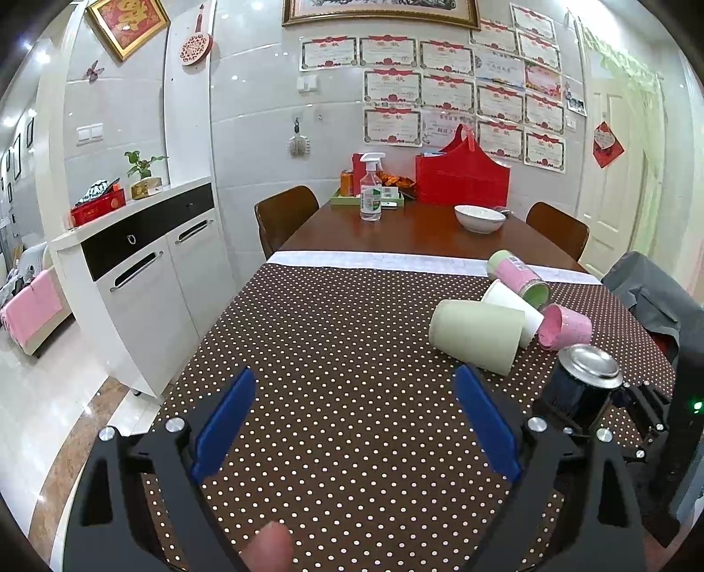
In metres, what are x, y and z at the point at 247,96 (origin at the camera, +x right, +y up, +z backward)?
(-0.555, 1.031, -1.055)

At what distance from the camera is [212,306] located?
4.640ft

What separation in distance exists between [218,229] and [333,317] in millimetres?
1333

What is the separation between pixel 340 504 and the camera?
6.81 inches

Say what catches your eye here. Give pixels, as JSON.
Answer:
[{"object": "white bowl", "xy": [479, 218]}]

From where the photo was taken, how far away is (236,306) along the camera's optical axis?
417 mm

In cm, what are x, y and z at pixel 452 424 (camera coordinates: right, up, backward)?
(9.9, -13.2, -23.8)

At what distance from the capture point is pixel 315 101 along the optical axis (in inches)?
41.98

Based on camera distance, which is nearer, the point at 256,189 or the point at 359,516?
the point at 359,516

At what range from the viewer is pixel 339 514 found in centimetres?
16.4

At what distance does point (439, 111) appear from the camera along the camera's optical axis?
1029 mm

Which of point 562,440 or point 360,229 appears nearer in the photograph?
point 562,440

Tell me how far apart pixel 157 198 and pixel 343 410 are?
1180mm

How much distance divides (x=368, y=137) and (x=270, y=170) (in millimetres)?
533

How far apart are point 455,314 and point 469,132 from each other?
3.234 ft

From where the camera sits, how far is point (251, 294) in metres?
0.45

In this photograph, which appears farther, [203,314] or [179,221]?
[203,314]

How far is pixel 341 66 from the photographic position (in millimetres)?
955
